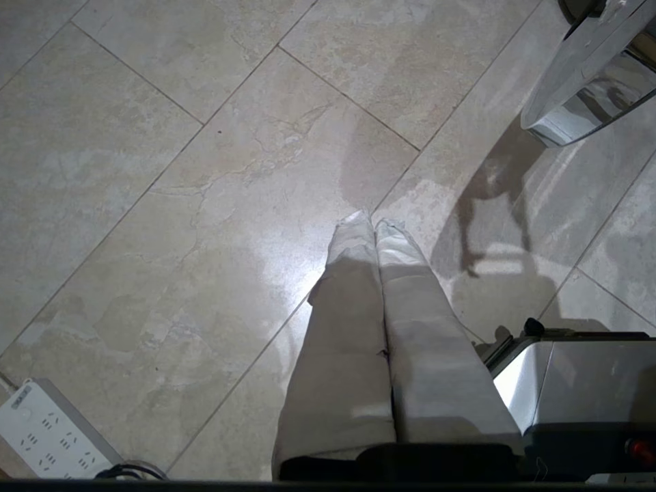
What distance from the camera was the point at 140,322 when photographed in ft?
2.552

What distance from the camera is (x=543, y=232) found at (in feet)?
2.542

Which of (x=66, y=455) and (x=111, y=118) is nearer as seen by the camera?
(x=66, y=455)

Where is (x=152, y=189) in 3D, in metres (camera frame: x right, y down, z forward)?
(-0.319, -0.103, 0.812)

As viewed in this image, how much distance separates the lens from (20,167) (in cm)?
82.9

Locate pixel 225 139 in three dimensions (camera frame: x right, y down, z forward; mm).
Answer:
(-189, -197, 820)

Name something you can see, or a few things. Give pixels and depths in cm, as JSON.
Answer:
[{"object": "white power strip", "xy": [52, 431], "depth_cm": 73.8}]

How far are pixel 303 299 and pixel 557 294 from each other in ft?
1.453

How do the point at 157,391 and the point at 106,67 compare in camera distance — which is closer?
the point at 157,391

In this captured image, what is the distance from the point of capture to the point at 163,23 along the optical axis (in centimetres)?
86.0

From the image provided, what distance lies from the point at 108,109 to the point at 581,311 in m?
0.932

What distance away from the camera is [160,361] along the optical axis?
30.20 inches

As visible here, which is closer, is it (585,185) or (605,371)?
(605,371)

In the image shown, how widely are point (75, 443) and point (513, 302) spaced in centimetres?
78.0

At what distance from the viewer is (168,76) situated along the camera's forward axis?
2.765ft

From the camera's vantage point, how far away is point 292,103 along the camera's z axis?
2.705 feet

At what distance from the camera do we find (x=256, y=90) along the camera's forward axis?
83.1cm

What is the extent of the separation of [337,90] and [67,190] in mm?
532
